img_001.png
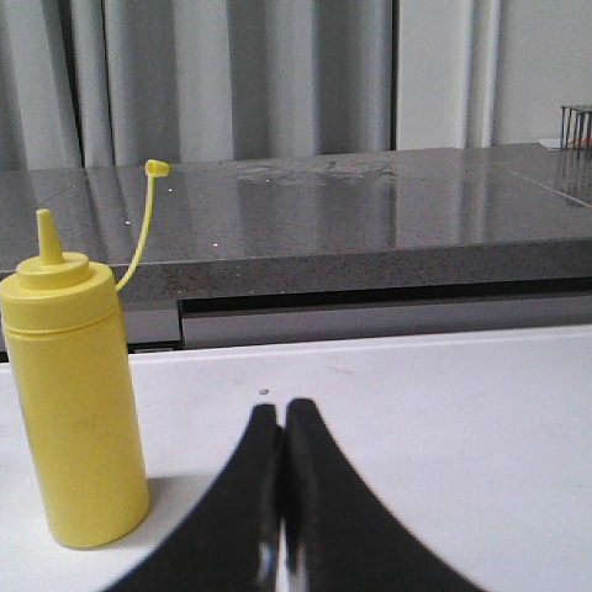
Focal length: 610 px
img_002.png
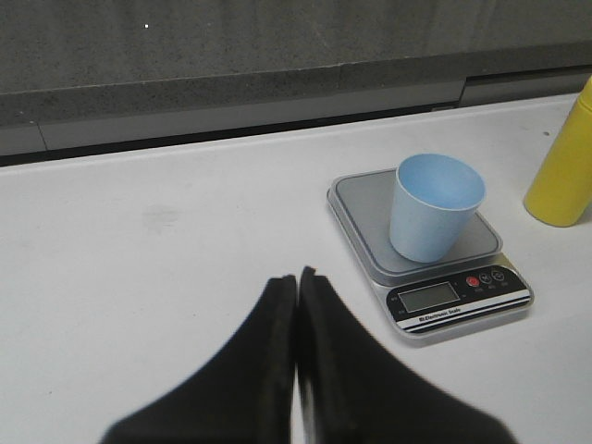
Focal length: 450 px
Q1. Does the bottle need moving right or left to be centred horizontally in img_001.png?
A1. right

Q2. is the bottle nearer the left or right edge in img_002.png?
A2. right

